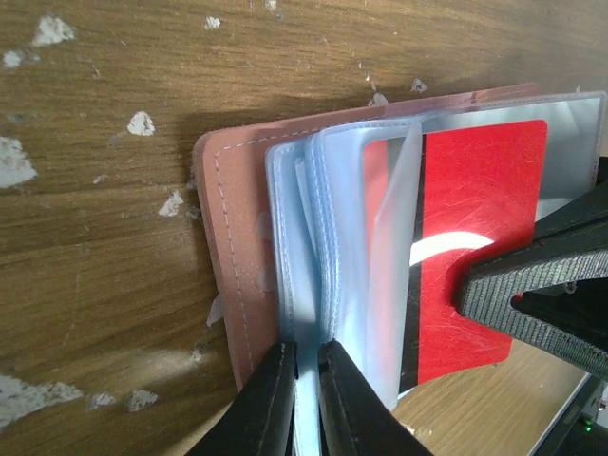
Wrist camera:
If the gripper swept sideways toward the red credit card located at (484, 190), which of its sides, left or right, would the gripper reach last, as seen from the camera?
Right.
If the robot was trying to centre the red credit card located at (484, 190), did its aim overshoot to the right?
No.
